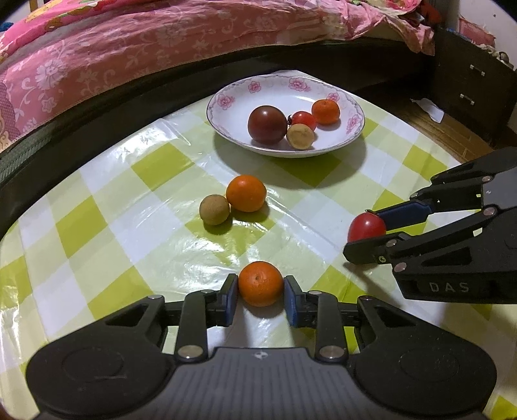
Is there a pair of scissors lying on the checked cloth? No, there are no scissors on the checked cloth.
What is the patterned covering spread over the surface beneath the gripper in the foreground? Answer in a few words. A green-and-white checked tablecloth
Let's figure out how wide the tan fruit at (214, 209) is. 2.5 cm
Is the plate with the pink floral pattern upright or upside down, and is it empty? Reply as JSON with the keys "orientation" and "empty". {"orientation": "upright", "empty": false}
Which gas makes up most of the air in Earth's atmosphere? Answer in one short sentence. Nitrogen makes up most of the air in Earth's atmosphere.
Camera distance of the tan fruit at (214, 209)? 18.8 cm
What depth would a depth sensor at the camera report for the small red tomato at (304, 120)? 24.3 cm
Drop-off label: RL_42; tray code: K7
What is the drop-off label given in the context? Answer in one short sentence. The drop-off label is RL_42.
